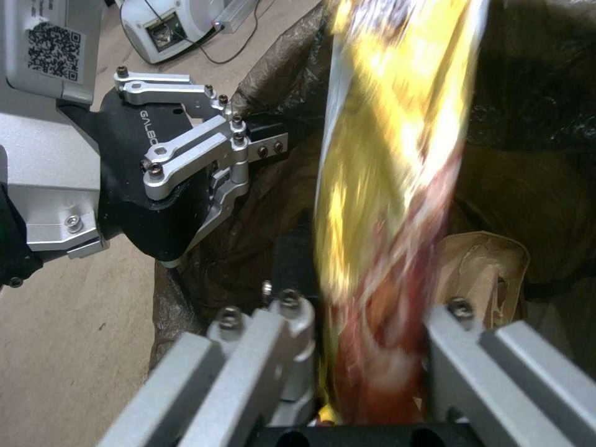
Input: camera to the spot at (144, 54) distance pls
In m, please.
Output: 1.473
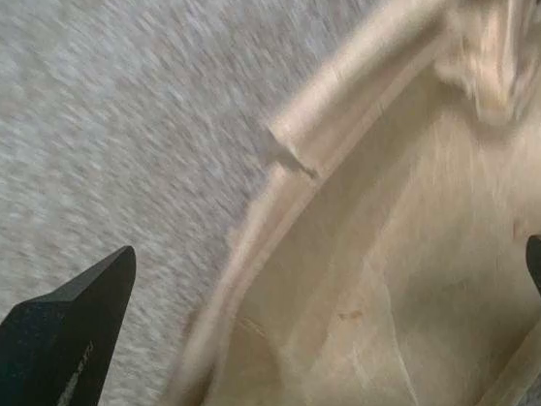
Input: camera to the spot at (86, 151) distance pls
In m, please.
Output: 0.180
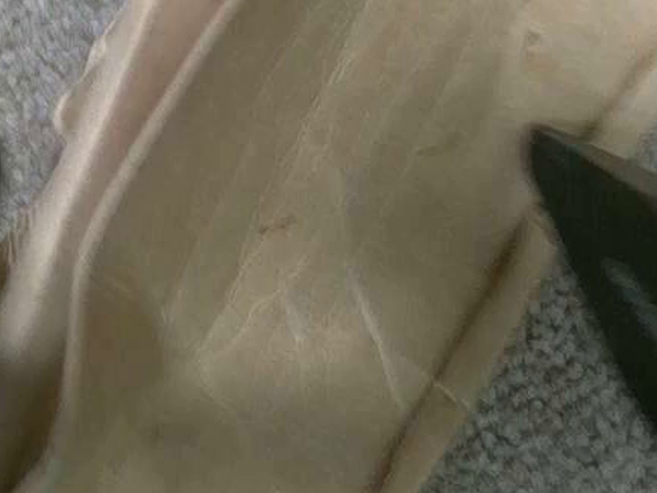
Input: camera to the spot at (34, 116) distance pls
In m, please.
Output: 0.137
